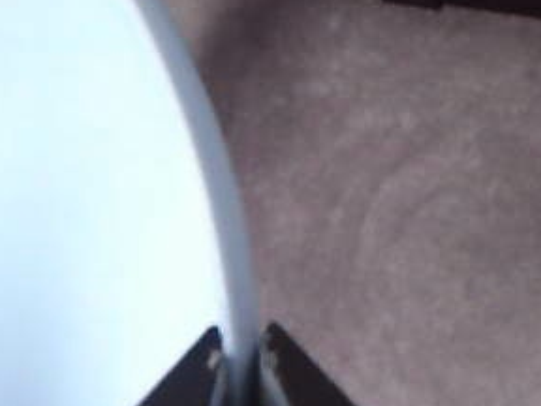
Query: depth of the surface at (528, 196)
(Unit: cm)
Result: About 30.7 centimeters.
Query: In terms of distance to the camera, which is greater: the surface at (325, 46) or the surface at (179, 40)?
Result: The surface at (325, 46).
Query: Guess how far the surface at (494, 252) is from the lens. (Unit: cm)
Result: About 30.9 centimeters.
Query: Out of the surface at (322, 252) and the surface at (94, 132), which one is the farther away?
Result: The surface at (322, 252).
